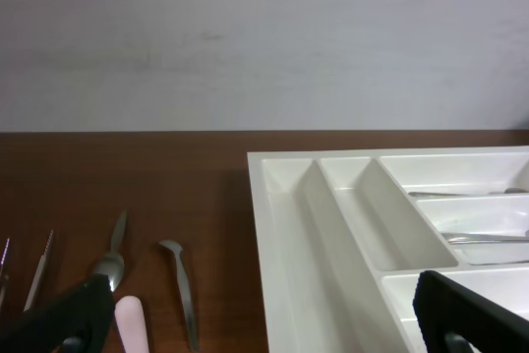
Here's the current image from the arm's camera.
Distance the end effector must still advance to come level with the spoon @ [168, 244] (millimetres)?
208 mm.
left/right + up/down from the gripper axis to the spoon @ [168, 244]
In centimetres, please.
10.6 cm left / 14.6 cm down.
